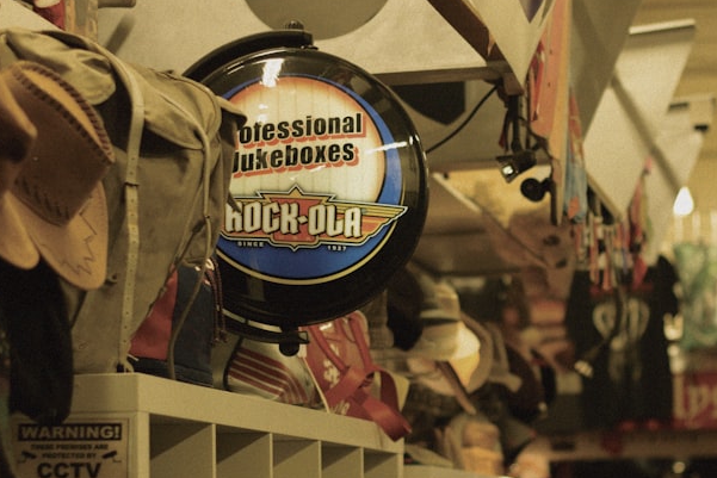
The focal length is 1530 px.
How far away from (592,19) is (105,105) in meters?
2.77

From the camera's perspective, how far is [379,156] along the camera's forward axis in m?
3.04

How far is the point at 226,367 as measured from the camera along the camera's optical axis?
11.5 ft

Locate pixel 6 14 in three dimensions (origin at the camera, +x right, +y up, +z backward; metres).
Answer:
(-0.62, 0.39, -2.72)

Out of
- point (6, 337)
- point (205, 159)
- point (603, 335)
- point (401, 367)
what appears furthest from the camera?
point (603, 335)

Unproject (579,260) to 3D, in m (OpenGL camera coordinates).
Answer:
(0.83, -0.08, -5.75)

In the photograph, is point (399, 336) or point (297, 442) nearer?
point (297, 442)

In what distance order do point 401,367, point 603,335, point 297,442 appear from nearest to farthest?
point 297,442
point 401,367
point 603,335

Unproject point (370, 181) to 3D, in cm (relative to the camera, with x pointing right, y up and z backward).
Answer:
(2, 11, -304)

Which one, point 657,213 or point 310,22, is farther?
point 657,213

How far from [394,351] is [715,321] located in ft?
24.2

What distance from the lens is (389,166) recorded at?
3037 millimetres

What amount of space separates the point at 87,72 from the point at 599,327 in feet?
29.7

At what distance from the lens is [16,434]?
8.34 feet

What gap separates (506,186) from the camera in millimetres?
5713

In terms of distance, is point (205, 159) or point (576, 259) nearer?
point (205, 159)

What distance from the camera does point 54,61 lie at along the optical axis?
2185mm

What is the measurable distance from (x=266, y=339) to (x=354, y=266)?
28cm

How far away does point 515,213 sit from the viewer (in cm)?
567

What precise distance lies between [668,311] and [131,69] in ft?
34.4

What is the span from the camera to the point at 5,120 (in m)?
1.57

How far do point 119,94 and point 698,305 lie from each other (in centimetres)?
1050

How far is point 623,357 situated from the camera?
12.2 m
